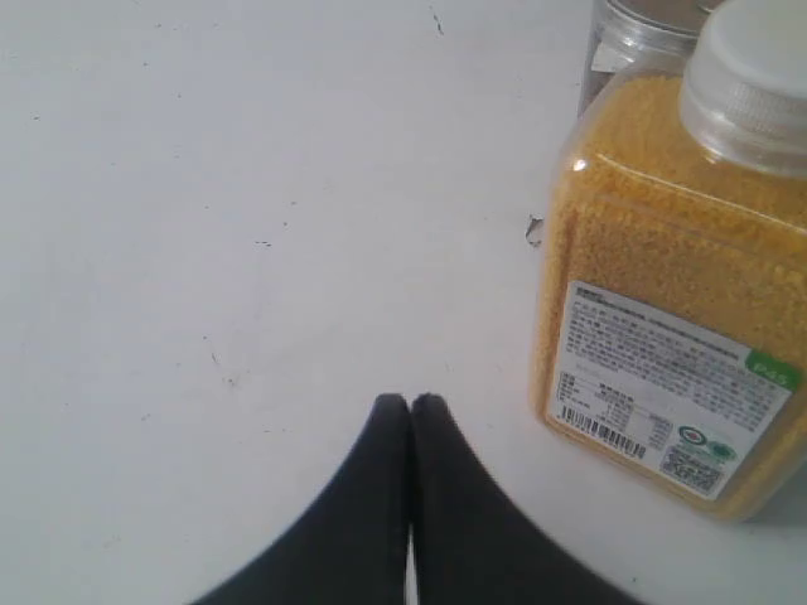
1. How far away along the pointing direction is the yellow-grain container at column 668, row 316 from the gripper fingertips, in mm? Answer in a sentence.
The yellow-grain container at column 668, row 316 lies ahead of the gripper tips, along the gripper axis, by 37mm.
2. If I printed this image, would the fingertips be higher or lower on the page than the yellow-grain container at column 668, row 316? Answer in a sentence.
In the image, the fingertips appear lower than the yellow-grain container at column 668, row 316.
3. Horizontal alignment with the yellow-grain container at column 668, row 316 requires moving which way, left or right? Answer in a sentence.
To grasp the yellow-grain container at column 668, row 316, the jaws have to slide right.
